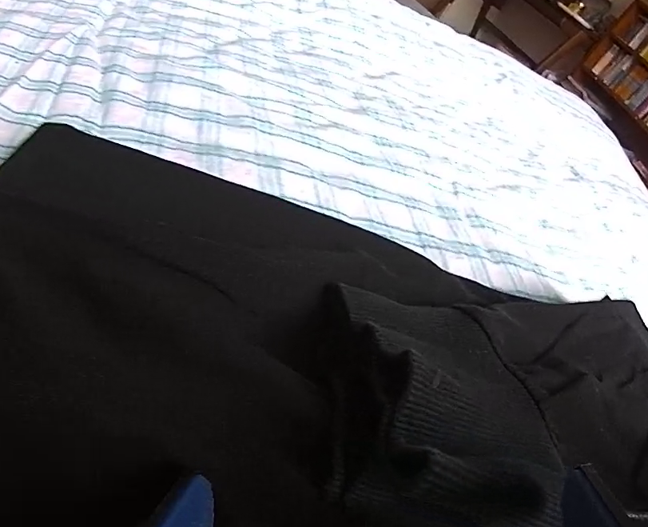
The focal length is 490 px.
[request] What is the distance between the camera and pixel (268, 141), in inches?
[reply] 11.0 inches
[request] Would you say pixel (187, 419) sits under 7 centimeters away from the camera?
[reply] No
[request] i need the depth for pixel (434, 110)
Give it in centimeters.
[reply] 45.3 centimeters
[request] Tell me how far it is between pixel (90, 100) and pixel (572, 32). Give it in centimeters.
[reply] 263.2 centimeters
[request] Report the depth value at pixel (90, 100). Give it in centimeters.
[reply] 23.5 centimeters
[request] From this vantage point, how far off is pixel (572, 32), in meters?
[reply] 2.147 meters
